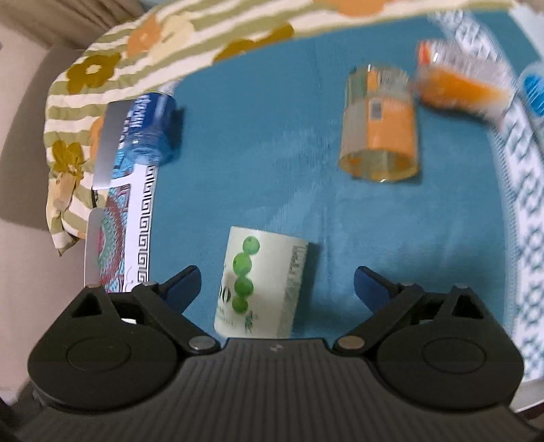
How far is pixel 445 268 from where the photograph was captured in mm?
165

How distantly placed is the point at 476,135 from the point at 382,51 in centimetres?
13.6

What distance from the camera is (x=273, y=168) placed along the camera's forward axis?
0.807 ft

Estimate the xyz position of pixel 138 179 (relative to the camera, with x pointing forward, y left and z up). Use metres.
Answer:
(0.338, 0.204, 0.047)

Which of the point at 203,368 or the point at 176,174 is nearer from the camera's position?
the point at 203,368

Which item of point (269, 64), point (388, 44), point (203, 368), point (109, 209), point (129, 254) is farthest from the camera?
point (109, 209)

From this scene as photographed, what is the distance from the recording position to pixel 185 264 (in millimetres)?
271

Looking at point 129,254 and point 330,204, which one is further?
point 129,254

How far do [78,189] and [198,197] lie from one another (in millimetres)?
899

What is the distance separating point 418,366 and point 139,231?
35.0 centimetres

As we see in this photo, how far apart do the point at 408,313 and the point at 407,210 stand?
0.458 feet

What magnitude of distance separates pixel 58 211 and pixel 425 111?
1.245m

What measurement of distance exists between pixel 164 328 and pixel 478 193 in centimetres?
23.0

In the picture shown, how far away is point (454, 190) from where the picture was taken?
0.564 ft

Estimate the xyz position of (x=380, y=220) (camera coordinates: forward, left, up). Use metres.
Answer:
(0.195, -0.086, -0.008)

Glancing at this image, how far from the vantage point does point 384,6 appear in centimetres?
42.2

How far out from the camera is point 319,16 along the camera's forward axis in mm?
487

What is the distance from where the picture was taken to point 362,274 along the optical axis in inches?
5.00

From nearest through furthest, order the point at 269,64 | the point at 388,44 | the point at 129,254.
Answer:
the point at 388,44 → the point at 269,64 → the point at 129,254

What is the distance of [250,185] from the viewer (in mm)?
253

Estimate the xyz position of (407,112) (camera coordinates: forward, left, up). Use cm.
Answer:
(14.8, -9.1, 6.8)

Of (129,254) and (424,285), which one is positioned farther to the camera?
(129,254)

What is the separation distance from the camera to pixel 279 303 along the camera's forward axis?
6.33 inches
